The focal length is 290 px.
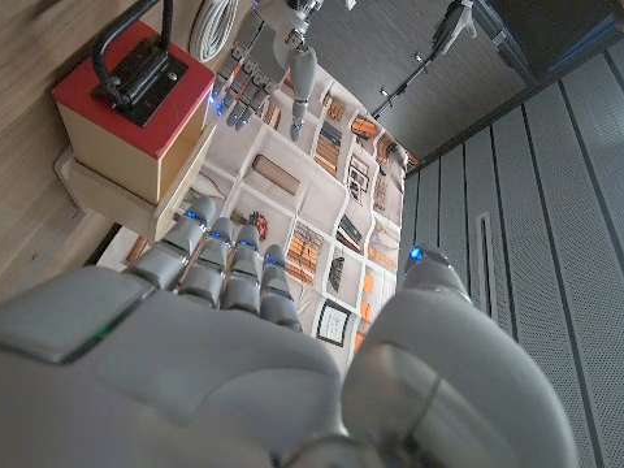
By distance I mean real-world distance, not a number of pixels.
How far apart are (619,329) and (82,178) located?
1590 mm

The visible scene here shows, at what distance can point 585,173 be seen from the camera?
144.4 cm

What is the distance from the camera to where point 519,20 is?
1.68m

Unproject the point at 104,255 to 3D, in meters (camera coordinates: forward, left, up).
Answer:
(0.582, 0.437, -0.042)

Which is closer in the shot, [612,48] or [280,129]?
[280,129]

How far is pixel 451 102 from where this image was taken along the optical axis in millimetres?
2117

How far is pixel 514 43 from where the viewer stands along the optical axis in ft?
5.77

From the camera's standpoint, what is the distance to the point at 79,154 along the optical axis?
28.3cm

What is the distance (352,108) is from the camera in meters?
1.26

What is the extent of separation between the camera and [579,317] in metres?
1.19

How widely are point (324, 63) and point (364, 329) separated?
1.88 m

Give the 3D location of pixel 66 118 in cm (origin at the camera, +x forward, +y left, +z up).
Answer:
(24.2, 21.4, 9.2)

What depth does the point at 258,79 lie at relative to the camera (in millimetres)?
449

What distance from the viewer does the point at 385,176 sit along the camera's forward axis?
123.8cm

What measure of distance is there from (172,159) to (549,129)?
6.887 ft

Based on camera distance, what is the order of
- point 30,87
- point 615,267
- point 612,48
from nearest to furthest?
point 30,87, point 615,267, point 612,48

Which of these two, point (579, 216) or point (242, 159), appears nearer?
point (242, 159)

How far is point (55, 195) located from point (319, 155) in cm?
82.5

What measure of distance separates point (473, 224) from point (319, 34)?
1.54 m

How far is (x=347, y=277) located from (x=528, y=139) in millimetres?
1592

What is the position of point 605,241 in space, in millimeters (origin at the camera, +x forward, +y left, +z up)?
(1244, -1193, -29)

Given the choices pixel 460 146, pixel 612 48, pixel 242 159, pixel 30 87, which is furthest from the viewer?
pixel 460 146

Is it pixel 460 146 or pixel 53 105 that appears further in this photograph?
pixel 460 146
